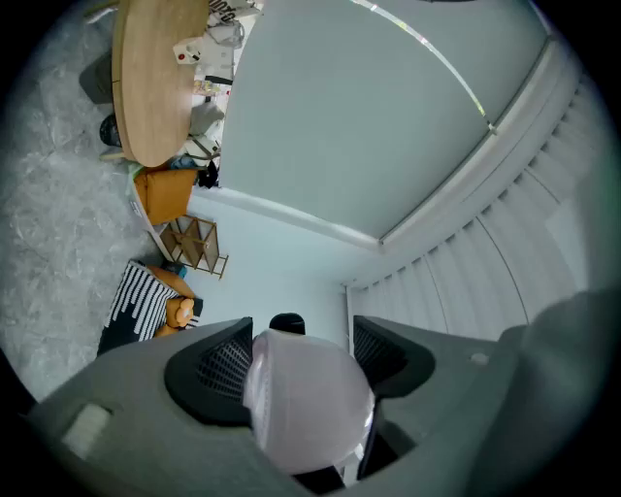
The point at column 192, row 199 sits 1.13 m from the camera.
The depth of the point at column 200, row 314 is 1.43 m.
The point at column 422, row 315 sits 1.37 m from the camera.
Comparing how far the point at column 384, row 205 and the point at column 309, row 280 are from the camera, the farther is the point at column 309, row 280.
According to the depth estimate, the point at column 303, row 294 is 2.23 m from the camera.
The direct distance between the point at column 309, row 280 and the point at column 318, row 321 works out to 0.69 m.
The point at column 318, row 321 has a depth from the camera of 2.12 m.
